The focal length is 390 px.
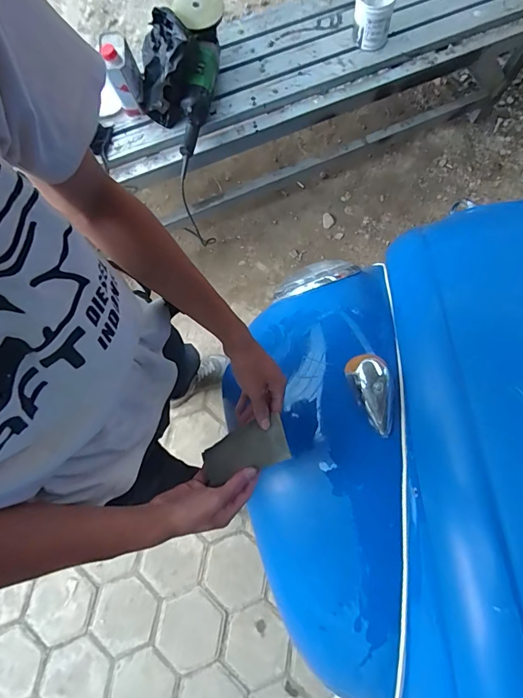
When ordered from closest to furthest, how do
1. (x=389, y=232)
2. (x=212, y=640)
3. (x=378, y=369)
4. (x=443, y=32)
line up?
(x=378, y=369) < (x=443, y=32) < (x=212, y=640) < (x=389, y=232)

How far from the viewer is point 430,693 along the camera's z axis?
1.978 feet

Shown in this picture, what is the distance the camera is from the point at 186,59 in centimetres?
96.8

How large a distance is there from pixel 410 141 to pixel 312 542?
1488mm

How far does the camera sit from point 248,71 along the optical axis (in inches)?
42.96

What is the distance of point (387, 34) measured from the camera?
3.466ft

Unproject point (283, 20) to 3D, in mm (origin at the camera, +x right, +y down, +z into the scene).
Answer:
(70, -1030, 1103)

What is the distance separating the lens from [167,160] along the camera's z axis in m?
1.09

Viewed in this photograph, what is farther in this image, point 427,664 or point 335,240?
point 335,240

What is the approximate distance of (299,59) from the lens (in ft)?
3.50

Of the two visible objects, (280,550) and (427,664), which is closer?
(427,664)

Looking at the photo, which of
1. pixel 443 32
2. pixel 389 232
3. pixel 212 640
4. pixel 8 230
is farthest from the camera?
pixel 389 232

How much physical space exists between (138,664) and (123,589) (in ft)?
0.65

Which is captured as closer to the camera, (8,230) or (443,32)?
(8,230)

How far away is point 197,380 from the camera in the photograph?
1.35 m

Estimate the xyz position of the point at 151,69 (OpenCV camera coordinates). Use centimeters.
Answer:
(-30.0, -77.2, 101.6)

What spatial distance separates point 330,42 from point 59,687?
2.07 meters

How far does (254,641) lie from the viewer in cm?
130.6

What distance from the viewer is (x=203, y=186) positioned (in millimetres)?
1526

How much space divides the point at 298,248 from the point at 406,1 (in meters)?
0.89

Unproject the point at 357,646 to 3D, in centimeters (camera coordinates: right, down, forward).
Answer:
(16.4, 47.9, 71.1)

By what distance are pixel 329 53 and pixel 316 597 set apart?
1.33 meters

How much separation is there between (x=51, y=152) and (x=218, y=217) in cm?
131.3
